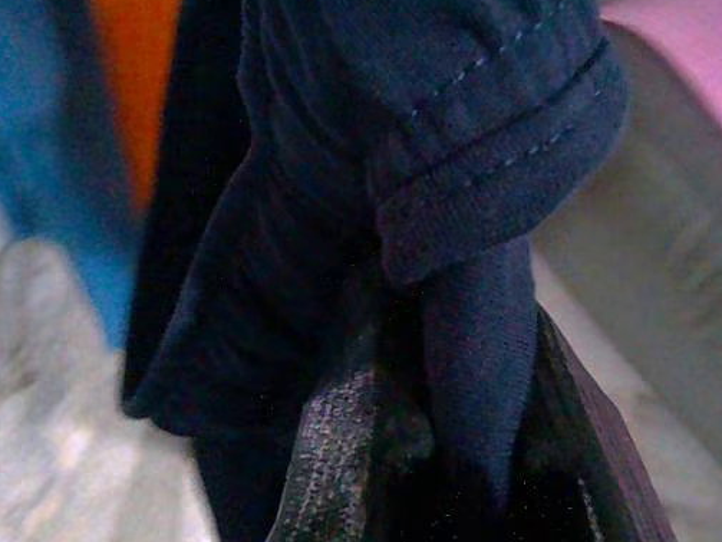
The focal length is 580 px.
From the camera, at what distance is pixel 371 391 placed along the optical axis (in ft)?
0.198

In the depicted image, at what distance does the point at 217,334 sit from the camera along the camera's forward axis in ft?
0.382

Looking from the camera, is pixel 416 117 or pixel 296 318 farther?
pixel 296 318

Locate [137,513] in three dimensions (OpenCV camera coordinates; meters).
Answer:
(-0.278, 0.301, 0.732)

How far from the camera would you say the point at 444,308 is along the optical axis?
0.205 feet

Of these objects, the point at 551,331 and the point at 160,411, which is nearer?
the point at 551,331

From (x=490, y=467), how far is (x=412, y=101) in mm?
40

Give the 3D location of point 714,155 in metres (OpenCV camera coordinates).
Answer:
(0.329, -0.107, 0.517)

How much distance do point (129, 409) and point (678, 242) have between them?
1.919 ft

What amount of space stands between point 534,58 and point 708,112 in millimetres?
568

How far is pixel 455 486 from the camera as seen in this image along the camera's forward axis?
5.9cm

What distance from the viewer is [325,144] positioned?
0.079 metres

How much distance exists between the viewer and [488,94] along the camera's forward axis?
0.201 feet

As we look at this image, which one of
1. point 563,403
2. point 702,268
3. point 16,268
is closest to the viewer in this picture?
point 563,403

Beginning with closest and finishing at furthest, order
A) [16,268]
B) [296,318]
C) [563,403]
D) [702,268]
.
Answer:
[563,403] → [296,318] → [702,268] → [16,268]

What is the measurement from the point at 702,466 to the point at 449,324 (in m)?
0.907

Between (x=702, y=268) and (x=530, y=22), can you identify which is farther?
(x=702, y=268)

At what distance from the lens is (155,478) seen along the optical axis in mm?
757

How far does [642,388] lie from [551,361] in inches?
33.97

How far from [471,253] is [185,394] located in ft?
0.275

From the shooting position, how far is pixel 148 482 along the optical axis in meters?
0.754

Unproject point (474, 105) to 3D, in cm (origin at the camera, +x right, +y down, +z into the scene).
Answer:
(1.2, -1.8, 6.1)

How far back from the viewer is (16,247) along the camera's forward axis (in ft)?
3.138
